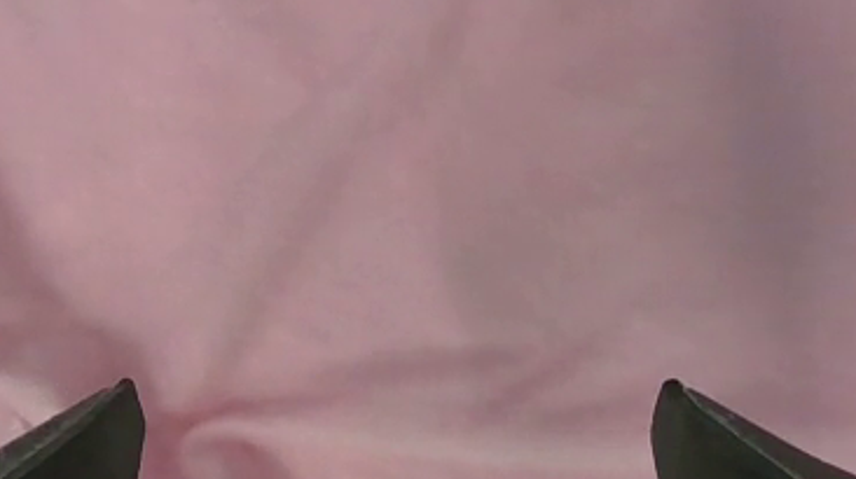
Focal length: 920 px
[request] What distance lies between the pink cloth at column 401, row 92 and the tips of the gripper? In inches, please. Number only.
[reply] 3.8
